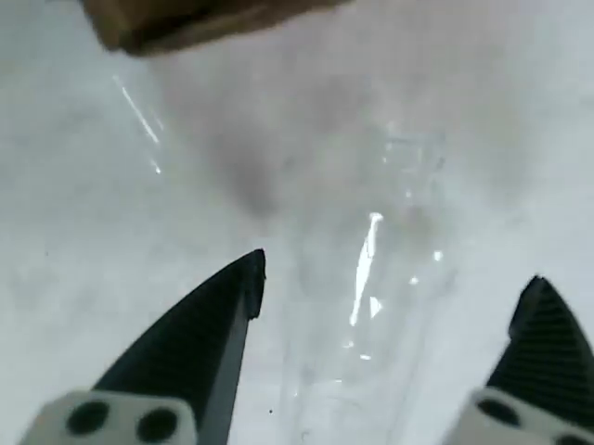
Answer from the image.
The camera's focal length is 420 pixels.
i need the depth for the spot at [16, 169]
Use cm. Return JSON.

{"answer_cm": 13}

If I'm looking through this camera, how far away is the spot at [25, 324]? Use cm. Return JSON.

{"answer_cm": 16}

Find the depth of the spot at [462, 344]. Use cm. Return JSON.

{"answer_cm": 15}

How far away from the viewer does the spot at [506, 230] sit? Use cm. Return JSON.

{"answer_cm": 13}

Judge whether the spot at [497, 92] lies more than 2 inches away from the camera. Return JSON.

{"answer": true}

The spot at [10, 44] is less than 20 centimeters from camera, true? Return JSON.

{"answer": true}

